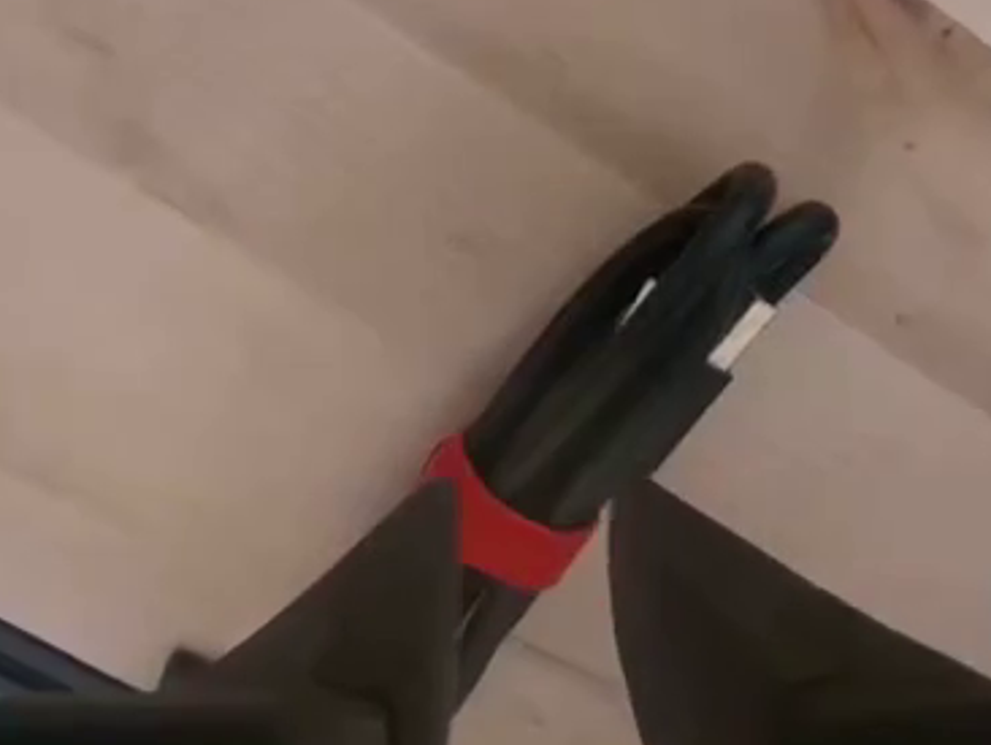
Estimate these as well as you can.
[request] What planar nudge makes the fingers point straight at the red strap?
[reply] left by 0.0 centimeters, then down by 2.3 centimeters
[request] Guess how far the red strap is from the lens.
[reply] 14.2 centimeters
